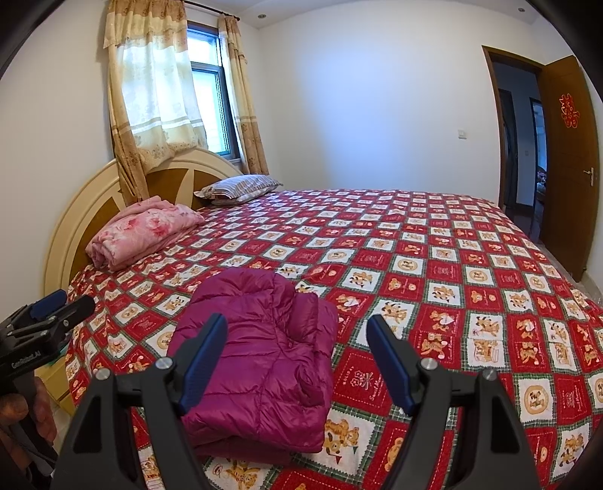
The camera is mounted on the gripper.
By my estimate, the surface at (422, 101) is 1.36 m from the camera.
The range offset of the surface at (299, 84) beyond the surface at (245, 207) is 0.51 m.
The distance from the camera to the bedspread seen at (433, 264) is 0.46 m.
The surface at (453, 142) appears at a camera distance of 1.42 m.
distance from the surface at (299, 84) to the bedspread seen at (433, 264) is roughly 1.99 m
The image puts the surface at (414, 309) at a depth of 0.36 m.
